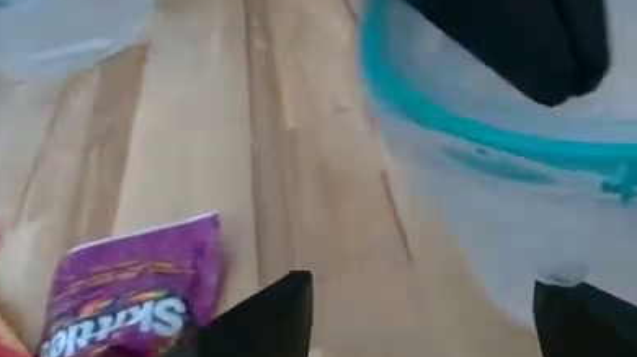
### Estimate depth: pixel <579, 294>. Use a full sentence.
By my estimate, pixel <579, 294> is 0.086 metres from the camera.

### What depth would a depth sensor at the camera report for pixel <22, 215>? Use a full sentence.
The distance between the lens and pixel <22, 215> is 0.288 metres.

### Pixel <456, 2> vs pixel <154, 25>: is the first one nearer the camera? Answer yes or no.
yes

### Order pixel <89, 274> and pixel <146, 341> by distance to the camera: which is closest? Use a full sentence.
Of pixel <89, 274> and pixel <146, 341>, the shallower in depth is pixel <146, 341>.

### What's the as-the-crow-flies distance from pixel <193, 180> to pixel <579, 294>? Use a full sentence.
The Euclidean distance from pixel <193, 180> to pixel <579, 294> measures 0.206 metres.

### What's the depth of pixel <193, 180> in this frame? Use a full sentence.
Along the camera's viewing axis, pixel <193, 180> is 0.263 metres out.

### Calculate the distance from pixel <154, 25> to pixel <89, 274>. Use a full sentence.
As the crow flies, pixel <154, 25> to pixel <89, 274> is 0.254 metres.

